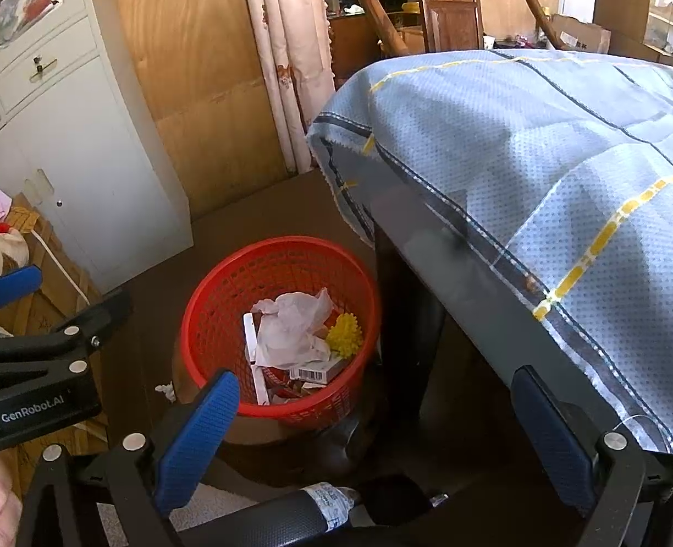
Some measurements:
Prompt: The blue checked cloth near (567, 187) is how far from the camera (inches)? Reply in plain English.
Response: 3.9 inches from the camera.

Prompt: Distance from camera to the spot at pixel (123, 245): does it exceed 20 inches? (Y/N)
Response: Y

Prompt: Tell me the distance from the camera to the spot at pixel (633, 89). Give it in inches. Reply in plain English.
Response: The depth is 7.6 inches.

